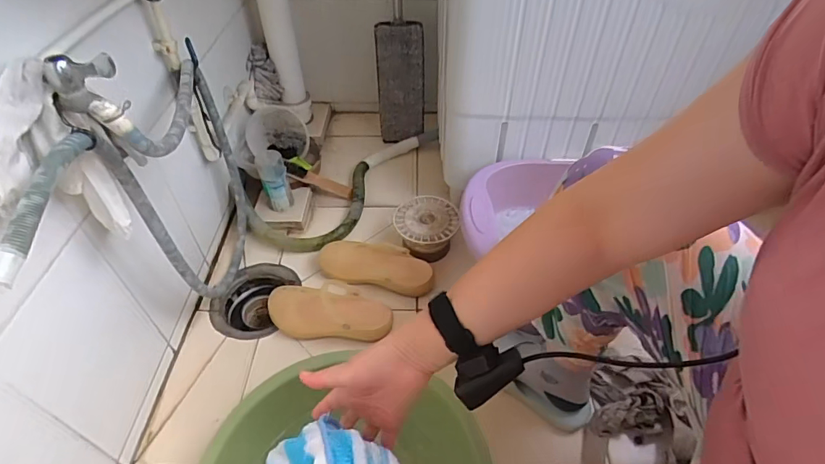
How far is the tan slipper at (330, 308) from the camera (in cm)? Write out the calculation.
Edge pixels: (267, 309), (393, 314)
Real size parallel to the image plane ≈ 23.9 cm
Apparent size = √((393 − 267)² + (314 − 309)²) = 126 px
Focal length ≈ 460 px
Distance from the camera = focal length × real size / apparent size = 460 × 23.9 / 126 = 87.3 cm
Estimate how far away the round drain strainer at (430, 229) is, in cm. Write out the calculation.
Edge pixels: (392, 223), (460, 223)
Real size parallel to the image plane ≈ 14.6 cm
Apparent size = 460 − 392 = 68 px
Distance from the camera = focal length × real size / apparent size = 460 × 14.6 / 68 = 98.8 cm
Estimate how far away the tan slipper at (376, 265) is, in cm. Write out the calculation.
Edge pixels: (318, 252), (434, 278)
Real size parallel to the image plane ≈ 25.0 cm
Apparent size = √((434 − 318)² + (278 − 252)²) = 119 px
Distance from the camera = focal length × real size / apparent size = 460 × 25.0 / 119 = 96.6 cm
